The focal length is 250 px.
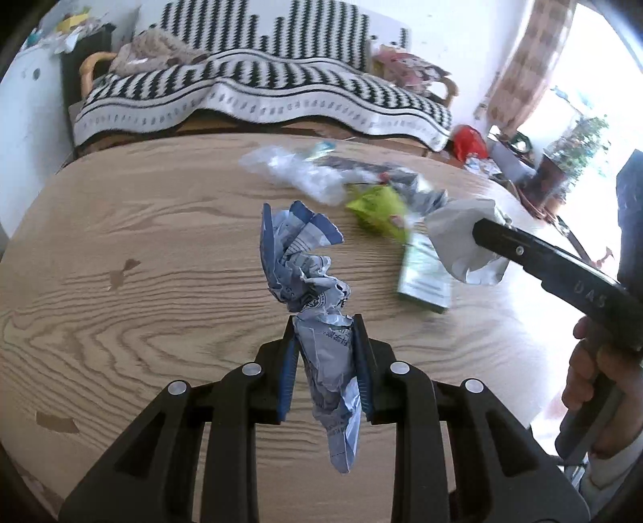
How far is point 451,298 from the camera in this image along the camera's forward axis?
0.252 metres

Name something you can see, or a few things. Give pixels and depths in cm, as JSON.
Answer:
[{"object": "wooden table", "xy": [141, 322], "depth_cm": 15.9}, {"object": "crumpled blue-and-white wrapper", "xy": [310, 274], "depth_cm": 11.0}]

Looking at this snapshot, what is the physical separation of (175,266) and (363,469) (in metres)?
0.232

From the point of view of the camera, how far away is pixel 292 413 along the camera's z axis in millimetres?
151

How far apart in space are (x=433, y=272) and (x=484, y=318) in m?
0.094

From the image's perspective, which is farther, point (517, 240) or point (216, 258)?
point (216, 258)

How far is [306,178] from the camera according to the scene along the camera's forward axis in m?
0.260

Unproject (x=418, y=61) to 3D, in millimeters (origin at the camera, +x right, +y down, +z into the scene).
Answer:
(492, -1029, 897)

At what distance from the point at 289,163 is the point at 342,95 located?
2.376 feet

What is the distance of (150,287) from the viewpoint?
180mm

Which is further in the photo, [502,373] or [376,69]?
[376,69]

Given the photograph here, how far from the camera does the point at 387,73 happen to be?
1.002 m

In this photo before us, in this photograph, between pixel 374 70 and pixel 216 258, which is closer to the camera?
pixel 216 258

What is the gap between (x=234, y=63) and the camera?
26.78 inches

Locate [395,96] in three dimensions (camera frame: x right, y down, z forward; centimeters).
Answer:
(29.8, -67.7, 82.6)

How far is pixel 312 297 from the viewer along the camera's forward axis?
110mm

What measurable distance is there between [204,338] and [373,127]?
0.976m

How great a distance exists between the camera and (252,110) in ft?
2.281
